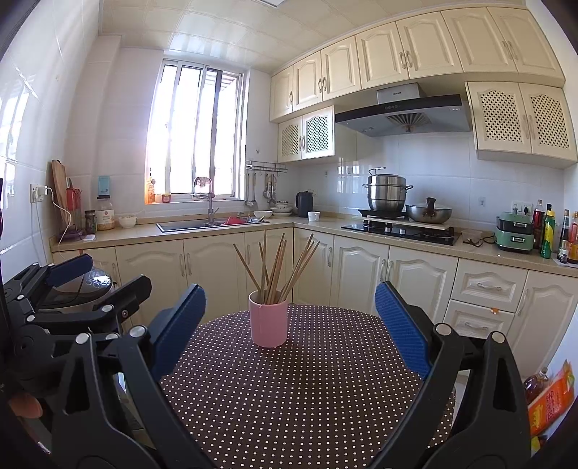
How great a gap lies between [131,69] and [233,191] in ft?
5.261

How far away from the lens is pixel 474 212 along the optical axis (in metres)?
1.154

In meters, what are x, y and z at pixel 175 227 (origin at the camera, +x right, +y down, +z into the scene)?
(-0.763, 0.035, 1.359)

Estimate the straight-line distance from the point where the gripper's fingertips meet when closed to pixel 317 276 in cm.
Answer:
153.3

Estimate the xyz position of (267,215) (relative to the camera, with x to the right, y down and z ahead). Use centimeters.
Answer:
(-19.3, -6.2, 196.8)

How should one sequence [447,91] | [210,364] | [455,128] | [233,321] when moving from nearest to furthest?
[210,364] → [233,321] → [447,91] → [455,128]

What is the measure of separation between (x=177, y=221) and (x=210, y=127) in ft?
3.105

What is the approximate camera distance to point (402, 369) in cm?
32.3

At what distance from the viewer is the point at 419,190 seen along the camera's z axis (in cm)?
149.5

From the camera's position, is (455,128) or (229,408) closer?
(229,408)

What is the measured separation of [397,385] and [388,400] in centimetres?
4.2

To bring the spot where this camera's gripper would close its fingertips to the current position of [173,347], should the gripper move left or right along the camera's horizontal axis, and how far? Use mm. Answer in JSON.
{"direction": "left", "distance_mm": 52}

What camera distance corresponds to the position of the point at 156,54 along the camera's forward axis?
1288 millimetres

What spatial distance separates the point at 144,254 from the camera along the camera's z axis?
3.471 feet

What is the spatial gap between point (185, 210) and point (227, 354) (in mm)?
1581

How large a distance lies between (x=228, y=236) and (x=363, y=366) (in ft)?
3.926

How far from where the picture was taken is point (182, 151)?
5.750 feet

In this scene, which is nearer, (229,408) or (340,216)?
(229,408)

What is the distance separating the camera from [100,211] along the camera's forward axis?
1133 millimetres

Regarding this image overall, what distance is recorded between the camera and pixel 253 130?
2.086m

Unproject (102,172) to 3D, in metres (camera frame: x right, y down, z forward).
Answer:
(-1.396, -0.371, 1.193)

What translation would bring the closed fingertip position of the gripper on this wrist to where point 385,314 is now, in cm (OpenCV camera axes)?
(5.3, 1.5, -1.9)

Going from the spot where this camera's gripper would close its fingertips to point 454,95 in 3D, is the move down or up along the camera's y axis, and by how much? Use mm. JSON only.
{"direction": "up", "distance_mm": 712}

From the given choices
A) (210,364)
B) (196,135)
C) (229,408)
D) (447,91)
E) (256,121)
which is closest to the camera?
(229,408)

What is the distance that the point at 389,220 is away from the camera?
1.255 metres

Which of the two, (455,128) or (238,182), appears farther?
(238,182)

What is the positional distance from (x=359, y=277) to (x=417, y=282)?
38.8 centimetres
